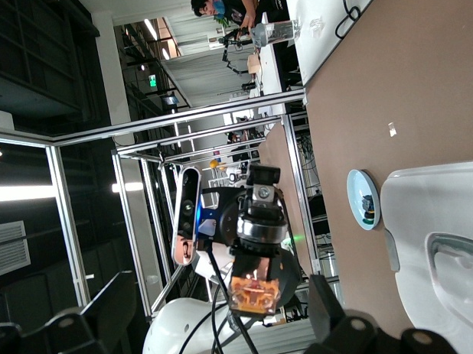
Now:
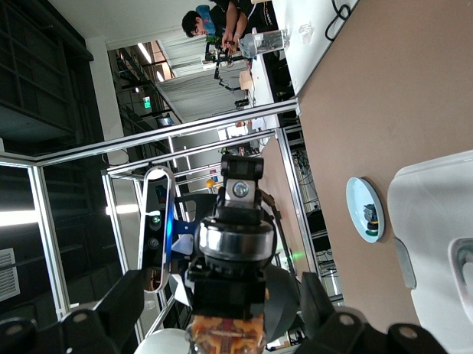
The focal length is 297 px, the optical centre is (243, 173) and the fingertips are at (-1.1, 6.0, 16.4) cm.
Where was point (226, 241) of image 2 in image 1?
[256, 230]
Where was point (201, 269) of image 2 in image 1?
[237, 247]
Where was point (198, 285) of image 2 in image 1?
[237, 257]
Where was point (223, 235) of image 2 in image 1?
[254, 226]
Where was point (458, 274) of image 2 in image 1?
[431, 261]
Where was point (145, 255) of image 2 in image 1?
[178, 235]
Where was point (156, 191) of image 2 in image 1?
[190, 185]
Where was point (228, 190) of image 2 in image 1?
[255, 193]
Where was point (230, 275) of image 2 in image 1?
[258, 252]
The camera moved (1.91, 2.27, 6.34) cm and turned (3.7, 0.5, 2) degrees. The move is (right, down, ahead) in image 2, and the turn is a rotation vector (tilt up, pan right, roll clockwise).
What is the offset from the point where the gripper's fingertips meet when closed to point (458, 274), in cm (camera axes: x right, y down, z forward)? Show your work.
In image 1: (431, 261)
Lens distortion: small
Corrected for the turn = (431, 261) rotated by (-3.7, -0.5, -2) degrees = (435, 275)
Disparity in x = 435 - 458 = -23 px
Pixels from centre = 435 - 243 = 192 px
Depth = (focal length * move right - pixels from centre * move ahead) / disparity = (297 * 1.91 - 192 * 6.34) / (-23) = (567.27 - 1217.28) / (-23) = -650.01 / (-23) = 28.3 cm
Right of the camera ≈ 20.6 cm
Down from the camera ≈ 9.9 cm
Offset = (right, down, depth) - fingertips = (20.6, 9.9, 28.3) - (-1.1, 6.0, 16.4) = (21.7, 3.9, 11.9) cm
Would closing now pinch that exact spot? no
